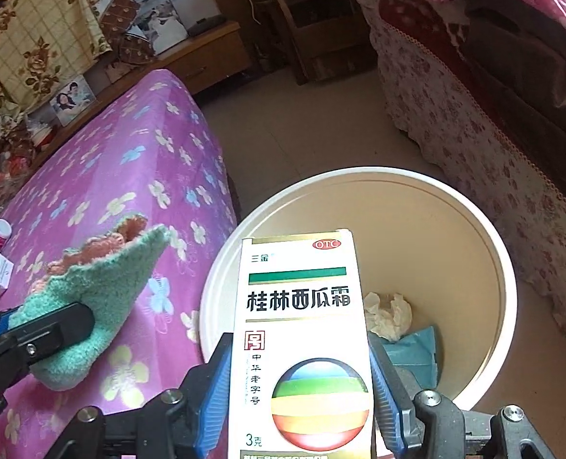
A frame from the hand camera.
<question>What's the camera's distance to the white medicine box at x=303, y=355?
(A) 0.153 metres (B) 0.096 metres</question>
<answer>(B) 0.096 metres</answer>
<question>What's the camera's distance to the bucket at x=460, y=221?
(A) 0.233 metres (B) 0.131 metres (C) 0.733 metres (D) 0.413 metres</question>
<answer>(A) 0.233 metres</answer>
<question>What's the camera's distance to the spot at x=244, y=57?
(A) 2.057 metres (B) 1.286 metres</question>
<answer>(B) 1.286 metres</answer>
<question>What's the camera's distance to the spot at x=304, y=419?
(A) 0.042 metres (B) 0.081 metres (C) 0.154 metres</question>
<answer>(B) 0.081 metres</answer>
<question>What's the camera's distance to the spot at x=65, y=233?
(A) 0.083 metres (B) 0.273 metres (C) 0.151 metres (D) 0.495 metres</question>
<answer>(B) 0.273 metres</answer>
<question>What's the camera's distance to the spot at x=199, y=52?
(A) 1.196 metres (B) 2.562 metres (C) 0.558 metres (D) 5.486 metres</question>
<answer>(A) 1.196 metres</answer>
